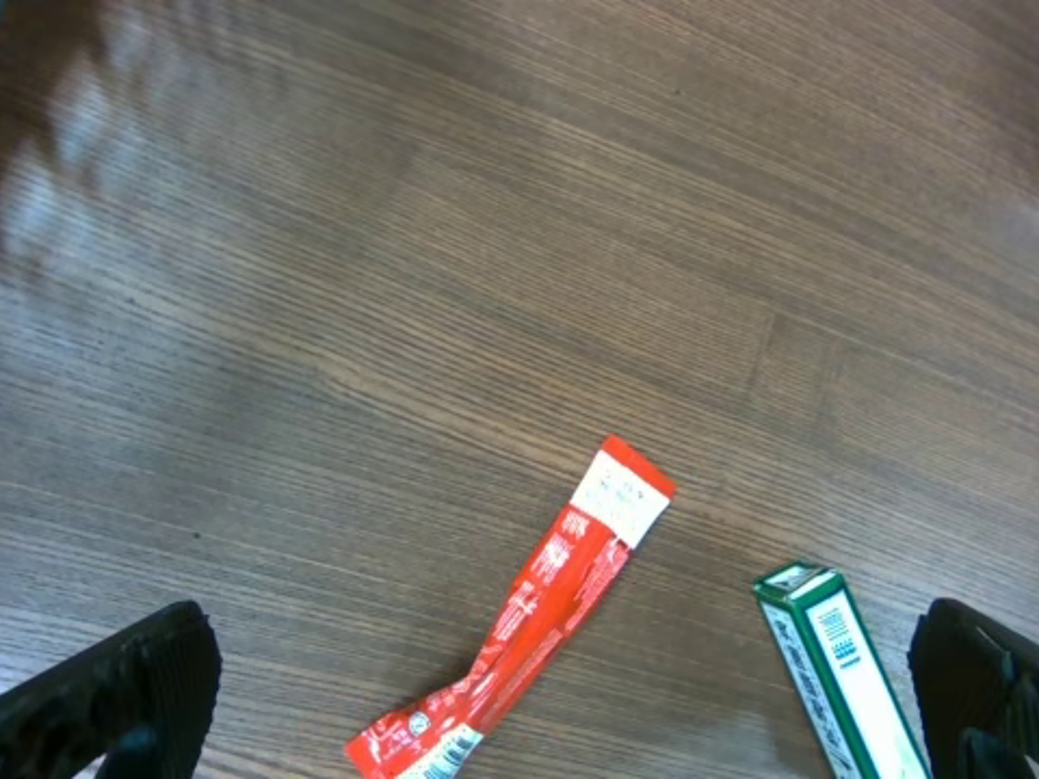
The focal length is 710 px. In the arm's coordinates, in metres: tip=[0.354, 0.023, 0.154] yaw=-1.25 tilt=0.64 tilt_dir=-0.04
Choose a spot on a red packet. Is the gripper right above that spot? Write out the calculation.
Red packet: at (416, 745)
Going straight down, the gripper lands at: (445, 544)
Error right in the image ≈ -0.008 m
Error up in the image ≈ -0.067 m
Image right, in the arm's axes = (cos(yaw), sin(yaw)) = (cos(-1.25), sin(-1.25)) = (0.315, -0.949)
Image up, in the arm's axes = (-sin(yaw), cos(yaw)) = (0.949, 0.315)
Move = error right × image right + error up × image up = -0.008 × (0.315, -0.949) + (-0.067) × (0.949, 0.315) = (-0.066, -0.014) m
Target = tip + move = (0.354, 0.023) + (-0.066, -0.014) = (0.288, 0.009) m
Length of the move = √((-0.066)² + (-0.014)²) = 0.067 m
Lined up (within 0.02 m)? 0.067 ≥ 0.02, so no
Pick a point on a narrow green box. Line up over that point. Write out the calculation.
Narrow green box: at (806, 596)
Going straight down, the gripper lands at: (445, 544)
Error right in the image ≈ 0.127 m
Error up in the image ≈ -0.017 m
Image right, in the arm's axes = (cos(yaw), sin(yaw)) = (cos(-1.25), sin(-1.25)) = (0.315, -0.949)
Image up, in the arm's axes = (-sin(yaw), cos(yaw)) = (0.949, 0.315)
Move = error right × image right + error up × image up = 0.127 × (0.315, -0.949) + (-0.017) × (0.949, 0.315) = (0.024, -0.126) m
Target = tip + move = (0.354, 0.023) + (0.024, -0.126) = (0.378, -0.103) m
Length of the move = √(0.024² + (-0.126)²) = 0.128 m
Lined up to begin with (within 0.02 m)? 0.128 ≥ 0.02, so no
